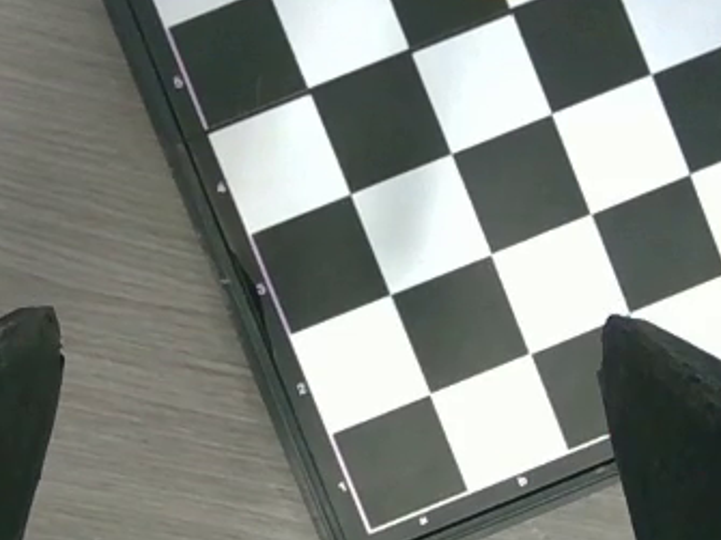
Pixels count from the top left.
1. Camera-to-spot at pixel (663, 100) range?
(a) 30.4 cm (b) 17.0 cm
a
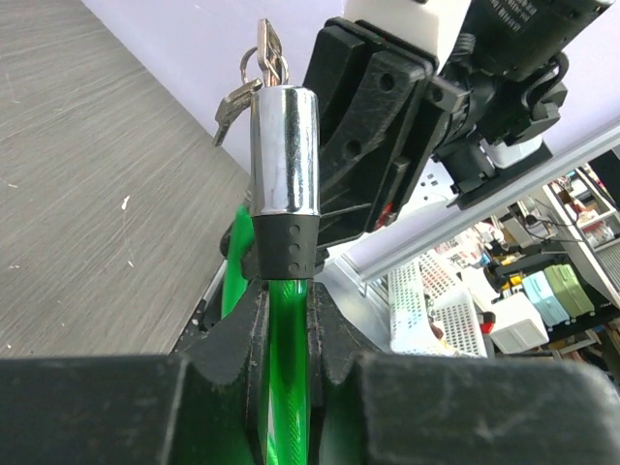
2. Camera-to-spot at pixel (179, 142) range?
(a) 37.9 cm (b) 21.2 cm (c) 67.7 cm (d) 121.0 cm
c
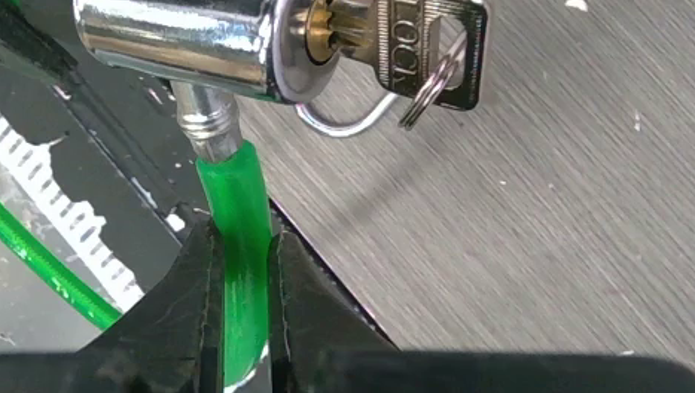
3. Camera-to-spot at pixel (231, 177) range?
(a) 8.4 cm (b) 5.9 cm (c) 17.0 cm (d) 12.0 cm
d
